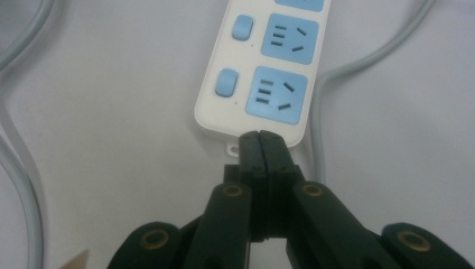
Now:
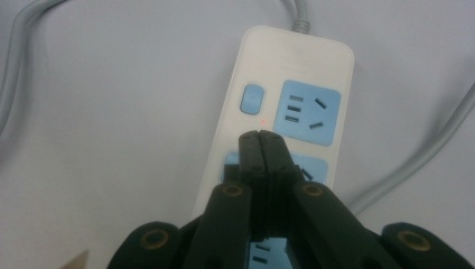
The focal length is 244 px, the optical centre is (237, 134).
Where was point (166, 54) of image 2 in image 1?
out of view
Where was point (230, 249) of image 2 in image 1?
on the gripper
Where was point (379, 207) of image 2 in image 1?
[364, 78]
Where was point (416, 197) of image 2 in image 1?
[395, 70]
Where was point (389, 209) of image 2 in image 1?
[373, 79]
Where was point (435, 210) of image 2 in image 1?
[411, 79]
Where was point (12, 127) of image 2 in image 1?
[53, 21]
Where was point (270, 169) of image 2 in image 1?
on the gripper
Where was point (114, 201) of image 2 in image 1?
[140, 75]
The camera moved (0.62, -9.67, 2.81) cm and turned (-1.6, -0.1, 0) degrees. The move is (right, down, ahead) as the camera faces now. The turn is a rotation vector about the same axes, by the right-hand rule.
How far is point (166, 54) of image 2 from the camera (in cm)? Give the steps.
Match in image 1: out of view, so can't triangulate
Depth by eye ≈ 18.4 cm
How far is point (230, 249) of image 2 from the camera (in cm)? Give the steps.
Match in image 1: it moves with the camera, so can't triangulate
Depth by eye ≈ 5.1 cm
